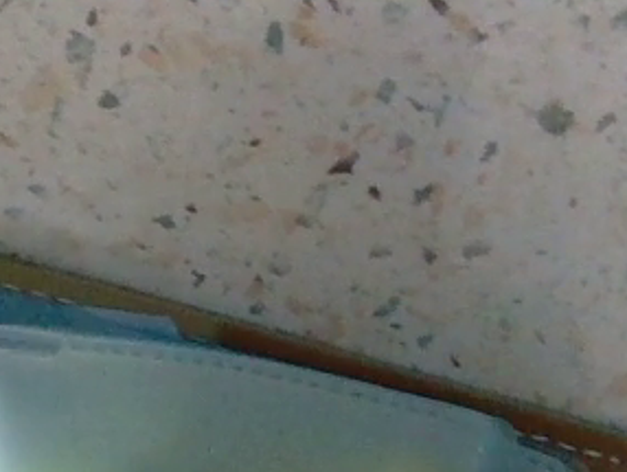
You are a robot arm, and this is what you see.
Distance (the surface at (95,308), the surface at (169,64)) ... 2.7 cm
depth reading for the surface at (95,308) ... 9.3 cm
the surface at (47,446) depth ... 8.7 cm
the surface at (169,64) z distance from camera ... 9.1 cm
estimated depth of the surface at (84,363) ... 8.6 cm
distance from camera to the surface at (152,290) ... 9.5 cm
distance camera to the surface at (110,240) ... 9.5 cm
